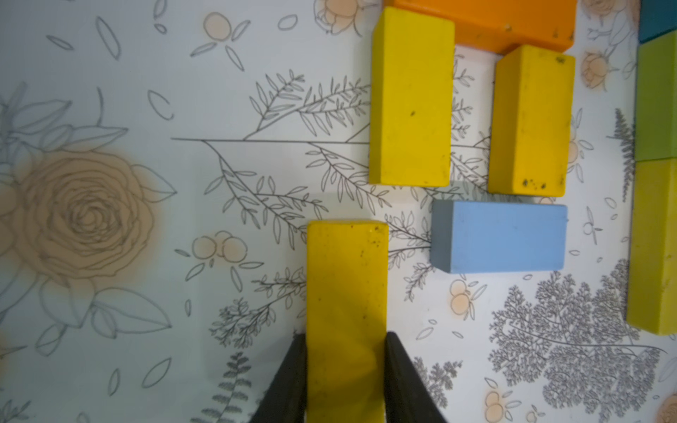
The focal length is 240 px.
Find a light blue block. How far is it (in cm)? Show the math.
Location: (499, 238)
Opposite edges: (431, 235), (565, 240)
Apparent size = √((565 - 431)² + (240 - 235)²) = 134 px
True size ≈ 6.2 cm
Depth = focal length · true size / apparent size = 240 · 6.2 / 134 = 11.1 cm
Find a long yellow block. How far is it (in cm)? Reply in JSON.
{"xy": [348, 279], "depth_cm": 8.4}
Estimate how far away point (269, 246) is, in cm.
9.4
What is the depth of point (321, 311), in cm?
8.3
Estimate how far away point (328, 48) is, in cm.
9.6
